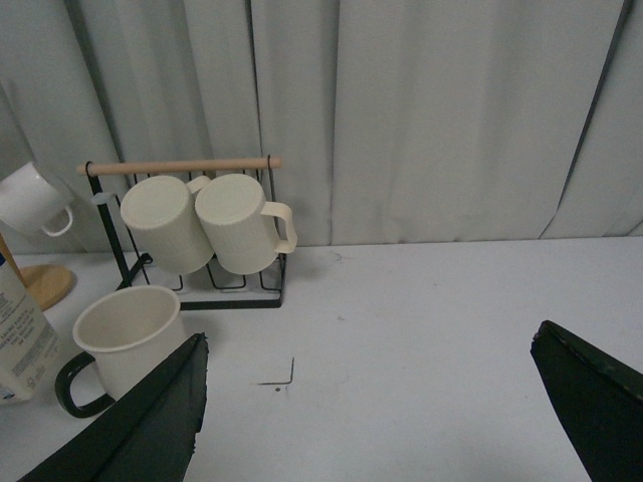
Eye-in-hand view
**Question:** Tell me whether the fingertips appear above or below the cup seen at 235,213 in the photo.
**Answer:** below

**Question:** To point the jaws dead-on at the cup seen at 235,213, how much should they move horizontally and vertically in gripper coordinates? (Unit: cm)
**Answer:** left: 10.0; down: 11.1

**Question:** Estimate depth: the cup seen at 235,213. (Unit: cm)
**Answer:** 42.0

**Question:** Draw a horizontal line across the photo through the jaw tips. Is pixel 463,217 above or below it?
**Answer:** above

